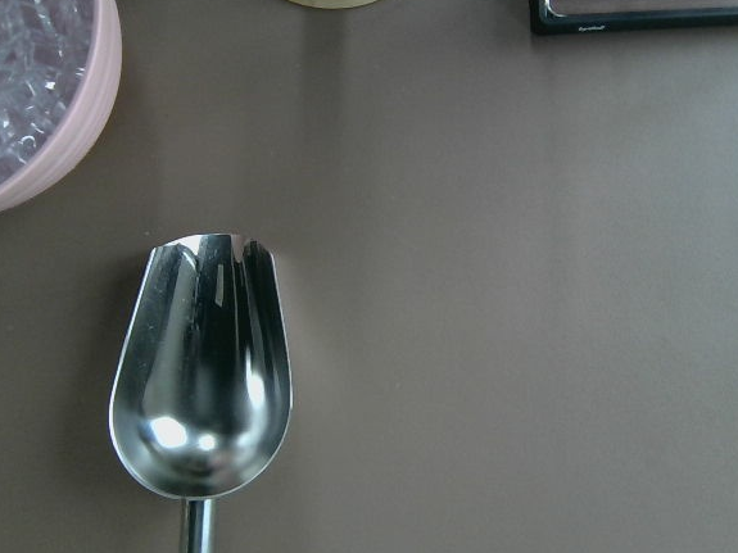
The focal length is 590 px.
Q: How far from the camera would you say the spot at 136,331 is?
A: 333 mm
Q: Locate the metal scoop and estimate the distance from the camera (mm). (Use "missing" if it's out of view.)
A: 200,381, 337 mm
